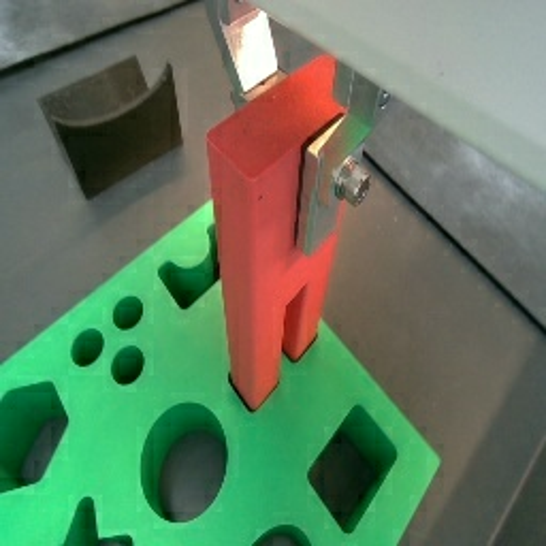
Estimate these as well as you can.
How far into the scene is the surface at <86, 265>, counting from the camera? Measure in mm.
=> Roughly 322mm.
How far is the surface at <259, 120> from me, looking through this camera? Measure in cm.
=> The camera is 11.5cm from the surface at <259, 120>.
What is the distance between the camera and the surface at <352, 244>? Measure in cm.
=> The depth is 34.7cm.
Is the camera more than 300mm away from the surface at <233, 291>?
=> No
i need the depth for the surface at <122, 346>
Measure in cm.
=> 23.3cm or so.
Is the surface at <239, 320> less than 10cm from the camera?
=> No
